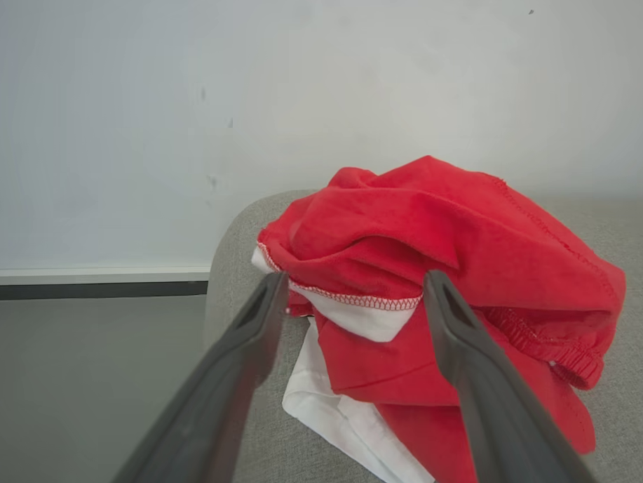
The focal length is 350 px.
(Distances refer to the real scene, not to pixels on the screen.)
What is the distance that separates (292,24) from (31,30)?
0.28 m

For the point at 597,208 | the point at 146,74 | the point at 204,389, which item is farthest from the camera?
the point at 146,74

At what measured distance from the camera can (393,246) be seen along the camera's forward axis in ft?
0.45

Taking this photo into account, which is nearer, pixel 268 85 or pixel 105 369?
pixel 268 85

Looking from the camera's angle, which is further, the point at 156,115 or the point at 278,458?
the point at 156,115

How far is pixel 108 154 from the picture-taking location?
1.606 feet

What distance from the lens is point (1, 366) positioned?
528 mm

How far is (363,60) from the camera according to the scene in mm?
422

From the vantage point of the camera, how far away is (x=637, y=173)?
0.52 meters

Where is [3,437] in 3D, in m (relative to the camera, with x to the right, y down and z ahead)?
(-0.425, 0.261, 0.458)

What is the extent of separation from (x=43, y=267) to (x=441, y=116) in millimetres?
672

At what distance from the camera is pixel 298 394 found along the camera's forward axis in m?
0.21

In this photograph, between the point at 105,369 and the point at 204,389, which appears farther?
the point at 105,369

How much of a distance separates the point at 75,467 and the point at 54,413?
3.47 inches

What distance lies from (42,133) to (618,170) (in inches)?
33.77

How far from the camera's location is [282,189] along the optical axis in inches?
20.92

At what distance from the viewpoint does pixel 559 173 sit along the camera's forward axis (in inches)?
20.60

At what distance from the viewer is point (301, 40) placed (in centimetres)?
41.0

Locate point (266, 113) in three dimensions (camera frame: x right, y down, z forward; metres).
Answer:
(-0.068, -0.163, 0.461)

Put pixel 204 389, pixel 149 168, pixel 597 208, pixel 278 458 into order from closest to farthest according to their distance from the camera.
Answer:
pixel 204 389 < pixel 278 458 < pixel 597 208 < pixel 149 168

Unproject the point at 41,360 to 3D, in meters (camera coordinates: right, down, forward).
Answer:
(-0.427, 0.182, 0.541)

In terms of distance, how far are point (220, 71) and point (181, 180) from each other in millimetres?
164

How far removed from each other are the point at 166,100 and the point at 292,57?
16.2 centimetres
